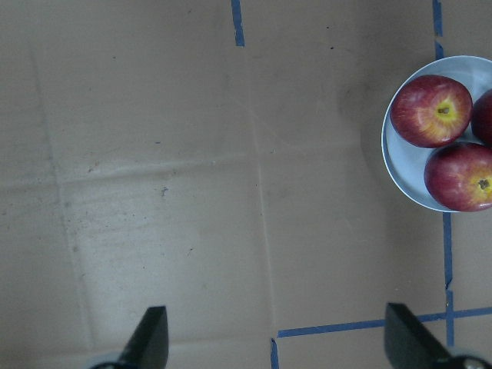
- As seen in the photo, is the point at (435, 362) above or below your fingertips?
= Below.
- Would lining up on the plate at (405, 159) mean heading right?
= Yes.
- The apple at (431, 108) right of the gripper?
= Yes.
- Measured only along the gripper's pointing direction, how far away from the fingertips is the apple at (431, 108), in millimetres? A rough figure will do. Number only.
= 216
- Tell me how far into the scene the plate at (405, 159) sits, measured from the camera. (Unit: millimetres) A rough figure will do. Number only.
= 437
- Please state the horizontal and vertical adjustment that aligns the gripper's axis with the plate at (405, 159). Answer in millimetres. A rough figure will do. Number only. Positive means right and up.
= 181, 63
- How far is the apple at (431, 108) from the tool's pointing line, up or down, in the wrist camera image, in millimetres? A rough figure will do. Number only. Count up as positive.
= 118
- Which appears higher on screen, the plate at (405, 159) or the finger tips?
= The plate at (405, 159).
